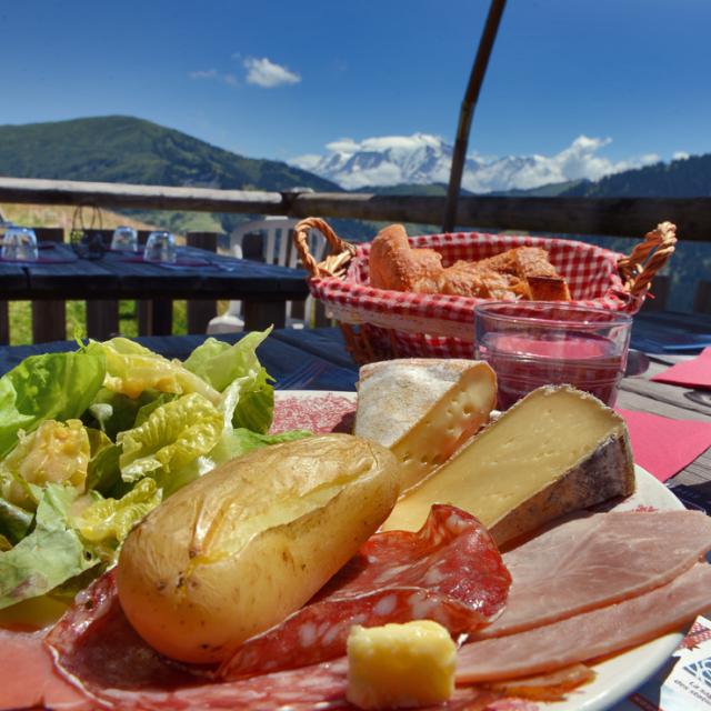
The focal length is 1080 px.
> What is the depth value of the baked potato at [251, 541]?
34.2 cm
> What is the depth value of the surface at [384, 407]?
50.6 cm
> What is the depth value of the surface at [563, 581]?
36.3 cm
